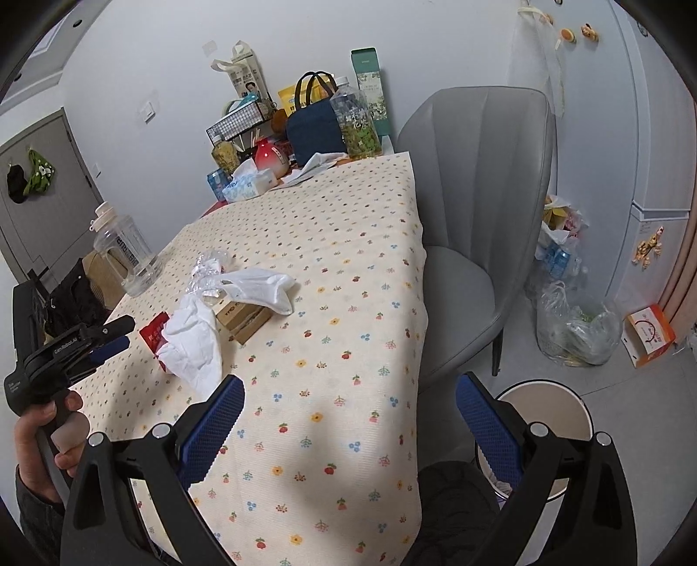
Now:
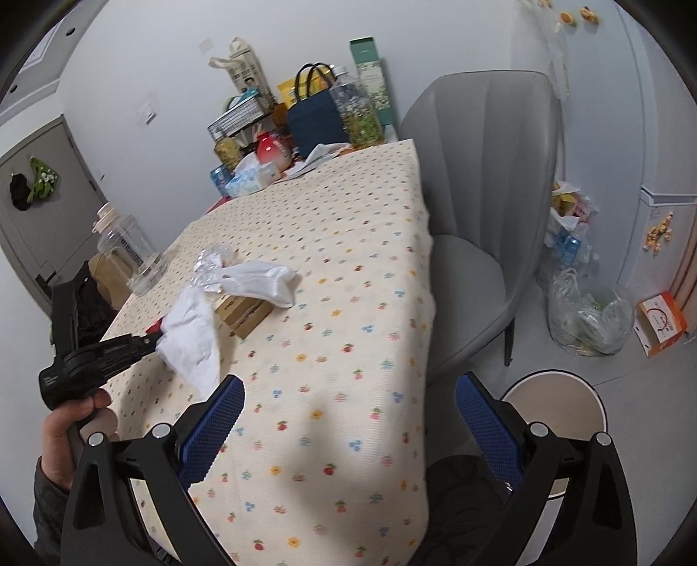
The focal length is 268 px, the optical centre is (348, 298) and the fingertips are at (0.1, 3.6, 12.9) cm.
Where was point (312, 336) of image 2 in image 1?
[311, 343]
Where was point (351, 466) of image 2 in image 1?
[351, 466]
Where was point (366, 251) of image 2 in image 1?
[364, 263]
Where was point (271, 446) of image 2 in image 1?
[272, 447]
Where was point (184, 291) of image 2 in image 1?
[183, 295]
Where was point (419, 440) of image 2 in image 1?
[413, 443]
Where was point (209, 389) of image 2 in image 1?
[209, 391]
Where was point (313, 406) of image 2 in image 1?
[314, 409]
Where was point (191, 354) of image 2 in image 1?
[193, 359]
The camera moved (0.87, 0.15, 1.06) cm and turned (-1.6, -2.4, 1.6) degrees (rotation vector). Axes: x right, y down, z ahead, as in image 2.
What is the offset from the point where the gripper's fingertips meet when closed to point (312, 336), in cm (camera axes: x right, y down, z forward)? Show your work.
Match in image 1: (311, 343)
Lens distortion: small
With the camera's turn undone = (311, 343) rotated by (1.6, 2.4, -1.6) degrees = (324, 336)
Parallax in x = 324 − 312 = 12 px
Pixels from centre = 324 − 348 = -24 px
Depth = (focal length × move right − pixels from centre × move ahead) / parallax = (268 × 0.87 − (-24) × 1.06) / 12 = (233.16 − (-25.44)) / 12 = 258.6 / 12 = 21.6 cm
Right of the camera = (x − centre x) × depth / focal length = (312 − 348) × 21.6 / 268 = -2.9 cm
Down from the camera = (y − centre y) × depth / focal length = (336 − 298) × 21.6 / 268 = 3.1 cm
From the fingertips = (right, down, depth) − fingertips = (-2.9, 3.1, 21.6) − (0.1, 3.6, 12.9) = (-3.0, -0.5, 8.7) cm
Between the fingers? no
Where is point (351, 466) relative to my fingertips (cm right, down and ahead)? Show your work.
Match in image 1: (351, 466)
Lens distortion: noticeable, but triangulation still works here
With the camera's turn undone = (351, 466) rotated by (1.6, 2.4, -1.6) degrees = (367, 456)
Parallax in x = 367 − 351 = 16 px
Pixels from centre = 367 − 348 = 19 px
Depth = (focal length × move right − pixels from centre × move ahead) / parallax = (268 × 0.87 − 19 × 1.06) / 16 = (233.16 − 20.14) / 16 = 213.02 / 16 = 13.3 cm
Right of the camera ≈ 0.2 cm
Down from the camera ≈ 9.8 cm
From the fingertips = (right, down, depth) − fingertips = (0.2, 9.8, 13.3) − (0.1, 3.6, 12.9) = (0.1, 6.2, 0.4) cm
Between the fingers? no
